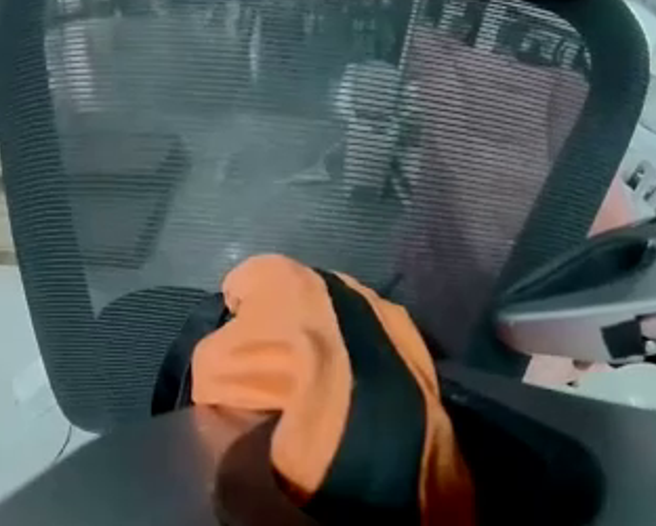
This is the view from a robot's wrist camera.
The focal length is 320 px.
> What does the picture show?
A crumpled orange and black fabric item in front of the dark mesh back of an office chair.
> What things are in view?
Mesh office chair, orange and black fabric item, armrest
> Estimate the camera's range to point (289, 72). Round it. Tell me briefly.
0.19 m.
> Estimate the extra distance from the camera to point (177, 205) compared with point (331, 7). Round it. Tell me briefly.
0.06 m farther.
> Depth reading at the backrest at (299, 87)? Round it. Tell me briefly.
Estimated at 0.19 m.
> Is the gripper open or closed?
I can't tell, because no gripper fingers are clearly visible.
